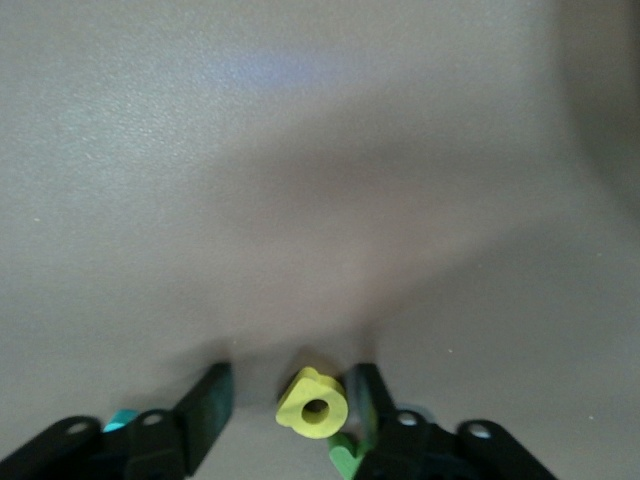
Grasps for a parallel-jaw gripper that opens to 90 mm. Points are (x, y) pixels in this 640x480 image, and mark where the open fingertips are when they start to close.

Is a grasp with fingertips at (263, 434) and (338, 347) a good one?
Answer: Yes

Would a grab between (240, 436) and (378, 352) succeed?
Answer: Yes

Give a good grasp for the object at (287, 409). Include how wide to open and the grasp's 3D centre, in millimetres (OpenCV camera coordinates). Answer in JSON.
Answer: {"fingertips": [[283, 439], [345, 360]], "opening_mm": 45, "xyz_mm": [-4, 64, 154]}

